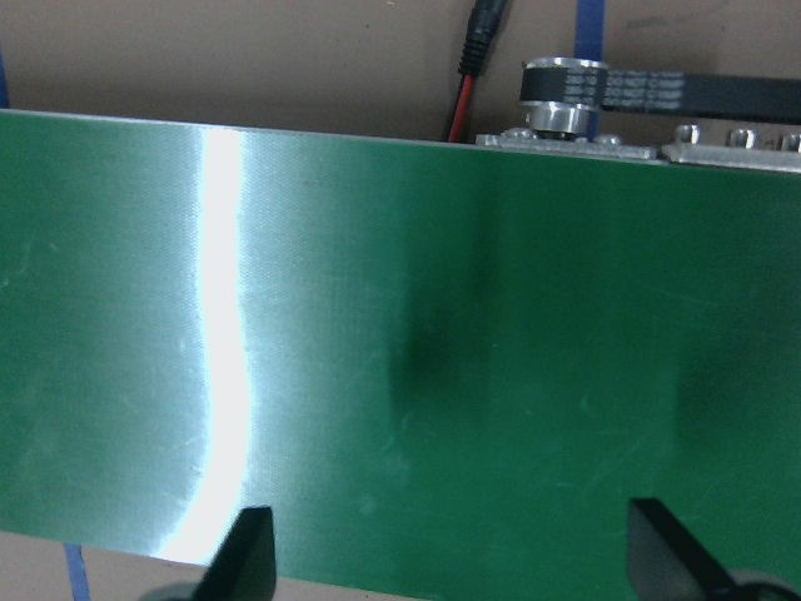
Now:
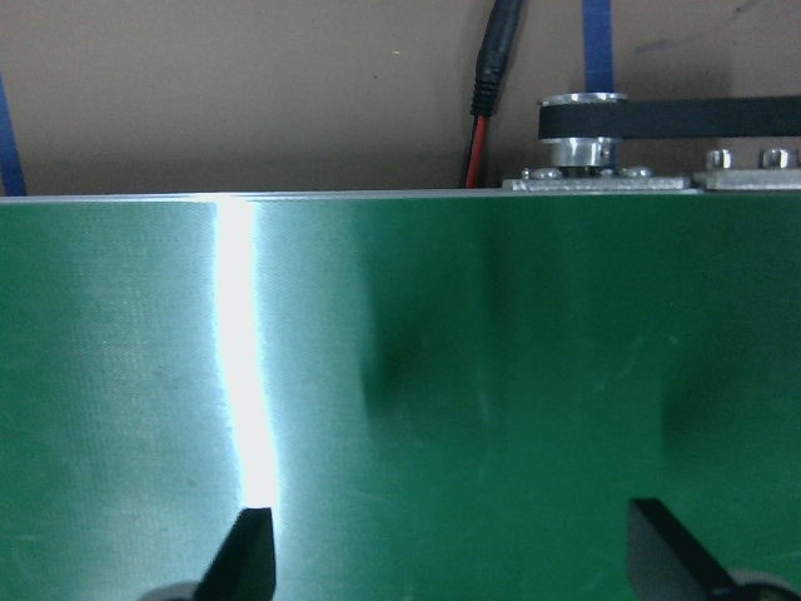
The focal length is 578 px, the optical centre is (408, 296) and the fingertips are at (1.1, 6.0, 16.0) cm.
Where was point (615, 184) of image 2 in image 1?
[583, 149]
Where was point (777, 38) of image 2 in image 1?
[766, 26]
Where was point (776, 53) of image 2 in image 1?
[763, 41]
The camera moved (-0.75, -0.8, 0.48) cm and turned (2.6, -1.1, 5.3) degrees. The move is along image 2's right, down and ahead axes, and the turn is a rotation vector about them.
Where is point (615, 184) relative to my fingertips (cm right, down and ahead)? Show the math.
In image 1: (583, 149)
Lens distortion: small
Corrected for the turn = (583, 149) rotated by (-2.6, 1.1, -5.3) degrees = (580, 160)
Shift in x = 580 - 615 = -35 px
Pixels from centre = 580 - 408 = 172 px
Depth = (focal length × move right - pixels from centre × move ahead) / shift = (578 × (-0.75) - 172 × 0.48) / (-35) = (-433.5 - 82.56) / (-35) = -516.06 / (-35) = 14.7 cm
Right of the camera = (x - centre x) × depth / focal length = (615 - 408) × 14.7 / 578 = 5.3 cm
Down from the camera = (y - centre y) × depth / focal length = (184 - 296) × 14.7 / 578 = -2.8 cm
Offset = (right, down, depth) - fingertips = (5.3, -2.8, 14.7) - (1.1, 6.0, 16.0) = (4.2, -8.8, -1.3) cm
Between the fingers? no
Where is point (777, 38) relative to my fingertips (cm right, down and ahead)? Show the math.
In image 1: (766, 26)
Lens distortion: small
Corrected for the turn = (766, 26) rotated by (-2.6, 1.1, -5.3) degrees = (749, 23)
Shift in x = 749 - 777 = -28 px
Pixels from centre = 749 - 408 = 341 px
Depth = (focal length × move right - pixels from centre × move ahead) / shift = (578 × (-0.75) - 341 × 0.48) / (-28) = (-433.5 - 163.68) / (-28) = -597.18 / (-28) = 21.3 cm
Right of the camera = (x - centre x) × depth / focal length = (777 - 408) × 21.3 / 578 = 13.6 cm
Down from the camera = (y - centre y) × depth / focal length = (38 - 296) × 21.3 / 578 = -9.5 cm
Offset = (right, down, depth) - fingertips = (13.6, -9.5, 21.3) - (1.1, 6.0, 16.0) = (12.5, -15.5, 5.3) cm
Between the fingers? no
